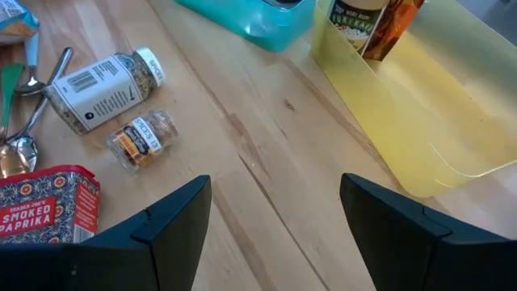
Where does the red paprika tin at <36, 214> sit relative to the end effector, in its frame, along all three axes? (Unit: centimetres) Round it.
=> left 16 centimetres; down 5 centimetres; forward 6 centimetres
